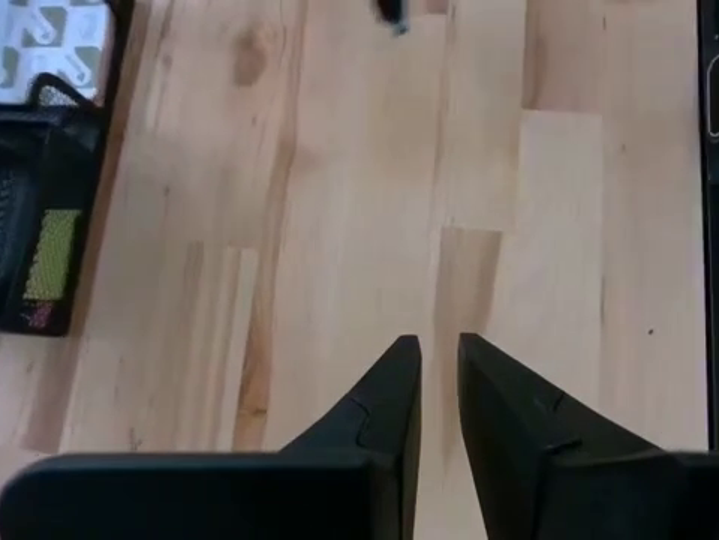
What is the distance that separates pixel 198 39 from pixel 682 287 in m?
0.300

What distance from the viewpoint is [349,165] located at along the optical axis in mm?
265

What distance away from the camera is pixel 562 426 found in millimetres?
63

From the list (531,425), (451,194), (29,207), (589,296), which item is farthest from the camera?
(29,207)

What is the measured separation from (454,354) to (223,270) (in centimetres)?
12.8

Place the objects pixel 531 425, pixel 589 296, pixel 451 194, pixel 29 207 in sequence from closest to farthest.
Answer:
pixel 531 425
pixel 589 296
pixel 451 194
pixel 29 207

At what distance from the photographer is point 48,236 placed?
25.6 cm

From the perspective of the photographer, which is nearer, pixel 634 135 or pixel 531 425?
pixel 531 425

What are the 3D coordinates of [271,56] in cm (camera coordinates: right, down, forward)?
(-5.0, -12.3, 28.5)

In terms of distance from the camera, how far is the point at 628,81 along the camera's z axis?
252mm

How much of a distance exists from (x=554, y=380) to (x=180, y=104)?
0.253 m

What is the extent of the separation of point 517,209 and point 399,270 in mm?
70

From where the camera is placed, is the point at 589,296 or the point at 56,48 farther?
the point at 56,48

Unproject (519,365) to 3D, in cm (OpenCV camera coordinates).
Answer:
(2.9, 1.7, 8.6)

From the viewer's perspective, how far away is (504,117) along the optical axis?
0.847 ft

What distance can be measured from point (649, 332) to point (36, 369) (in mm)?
314

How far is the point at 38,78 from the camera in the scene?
0.242 meters

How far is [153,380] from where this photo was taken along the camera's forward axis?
0.256 metres

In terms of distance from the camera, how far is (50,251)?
0.852 ft

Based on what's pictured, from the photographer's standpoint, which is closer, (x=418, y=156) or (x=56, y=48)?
(x=418, y=156)

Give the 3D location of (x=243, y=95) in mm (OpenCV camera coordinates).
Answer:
(-65, -99, 282)

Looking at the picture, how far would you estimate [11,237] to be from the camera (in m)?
0.280

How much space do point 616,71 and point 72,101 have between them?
0.289m
